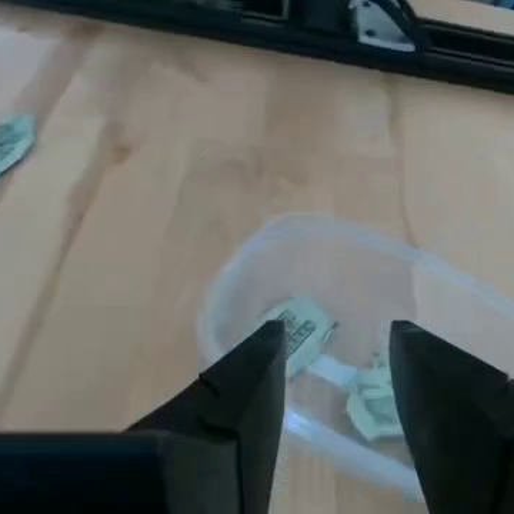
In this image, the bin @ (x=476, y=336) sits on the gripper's right.
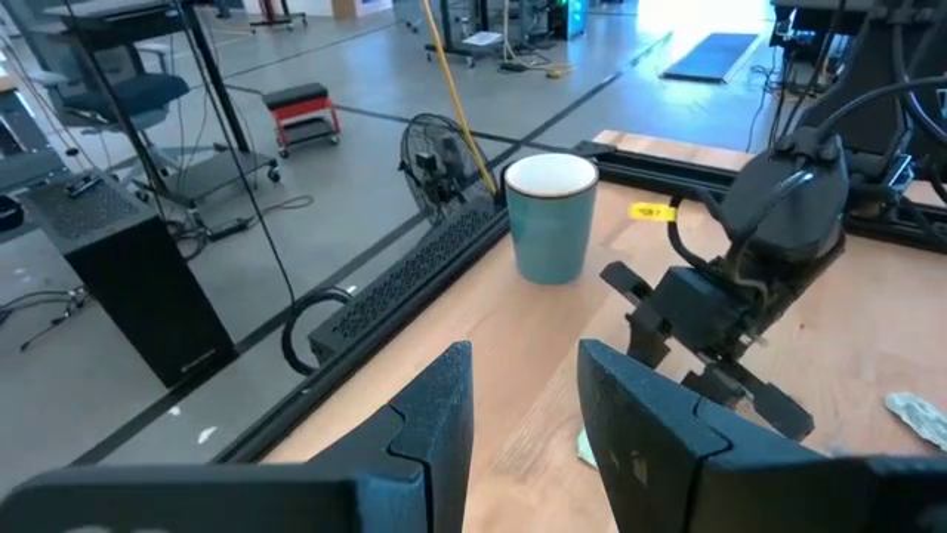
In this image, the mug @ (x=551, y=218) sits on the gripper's right.
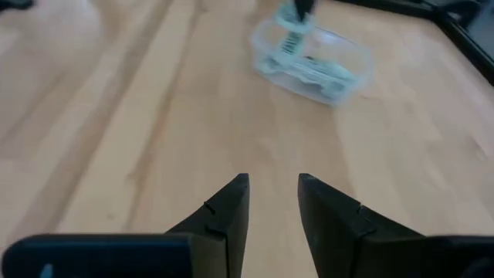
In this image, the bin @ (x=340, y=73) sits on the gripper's right.
